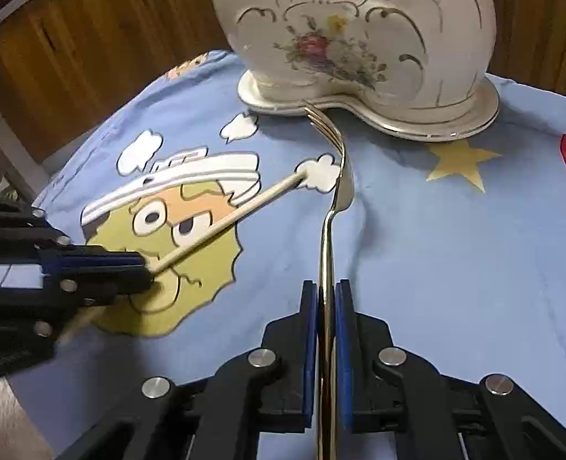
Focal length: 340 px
pixel column 377, row 381 distance from viewpoint (inches):
3
the blue cartoon cloth near column 465, row 262 ↔ the gold fork near column 344, row 192 distance (inches):
3
farther object (the gold fork near column 344, row 192 | the blue cartoon cloth near column 465, row 262):
gold fork
estimated 3D distance, pixel column 144, row 47 to pixel column 311, row 77 (inches):
50
pixel column 412, row 152 observed depth (inches):
7
pixel column 144, row 47 distance from viewpoint (inches):
45
